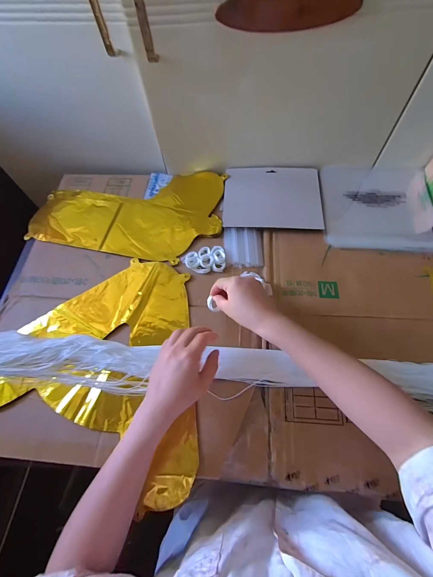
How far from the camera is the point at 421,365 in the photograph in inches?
16.43

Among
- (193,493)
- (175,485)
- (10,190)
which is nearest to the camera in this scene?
(175,485)

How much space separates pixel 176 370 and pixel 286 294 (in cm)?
24.8

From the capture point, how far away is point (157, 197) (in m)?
0.615

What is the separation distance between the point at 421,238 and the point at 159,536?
697 mm

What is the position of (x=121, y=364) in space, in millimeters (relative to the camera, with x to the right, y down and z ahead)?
(-148, 118, 432)

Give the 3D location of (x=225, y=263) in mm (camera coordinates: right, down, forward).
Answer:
(16, -46, 520)

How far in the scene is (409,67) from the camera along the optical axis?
18.05 inches

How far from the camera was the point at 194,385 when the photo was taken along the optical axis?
0.346 m

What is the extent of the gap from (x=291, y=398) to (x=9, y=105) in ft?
3.118

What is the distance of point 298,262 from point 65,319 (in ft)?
1.403

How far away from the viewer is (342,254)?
52.2 cm

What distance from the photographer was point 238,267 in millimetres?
521

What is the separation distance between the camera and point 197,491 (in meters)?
0.553

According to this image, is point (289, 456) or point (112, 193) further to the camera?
point (112, 193)

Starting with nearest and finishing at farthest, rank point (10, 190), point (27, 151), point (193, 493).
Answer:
1. point (193, 493)
2. point (27, 151)
3. point (10, 190)

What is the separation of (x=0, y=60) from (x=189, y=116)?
18.64 inches

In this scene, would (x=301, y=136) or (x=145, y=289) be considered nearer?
(x=145, y=289)

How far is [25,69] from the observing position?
69.4cm

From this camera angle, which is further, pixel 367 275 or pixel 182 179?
pixel 182 179

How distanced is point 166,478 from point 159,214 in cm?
46.5

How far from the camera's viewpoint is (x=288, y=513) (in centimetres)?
36.6

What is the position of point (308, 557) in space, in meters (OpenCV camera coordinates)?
(0.090, 0.264, 0.272)
